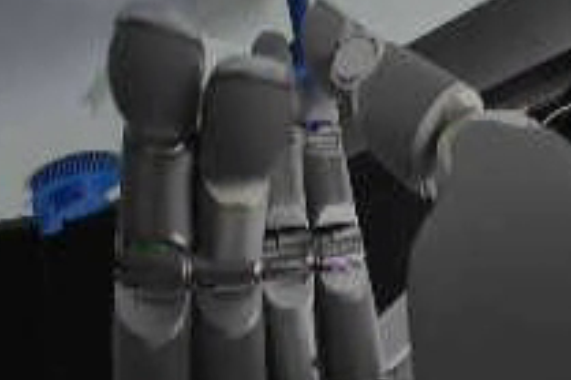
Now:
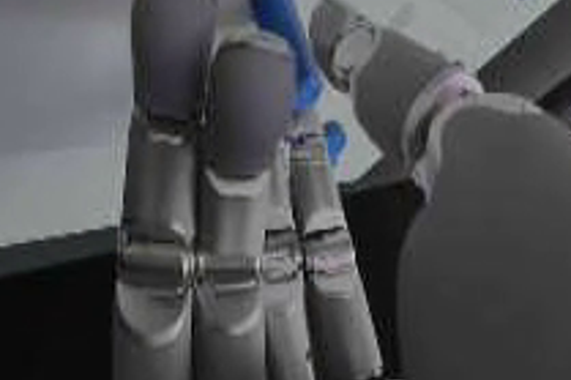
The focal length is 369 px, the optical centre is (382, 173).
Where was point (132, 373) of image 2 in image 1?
on the gripper
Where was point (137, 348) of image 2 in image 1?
on the gripper
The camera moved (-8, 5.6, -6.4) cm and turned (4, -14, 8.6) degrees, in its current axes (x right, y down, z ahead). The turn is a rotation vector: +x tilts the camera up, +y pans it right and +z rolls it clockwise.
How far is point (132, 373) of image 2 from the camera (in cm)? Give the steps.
Match in image 1: it moves with the camera, so can't triangulate
Depth ≈ 6.6 cm
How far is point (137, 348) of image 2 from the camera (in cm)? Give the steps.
Match in image 1: it moves with the camera, so can't triangulate
Depth ≈ 6.6 cm
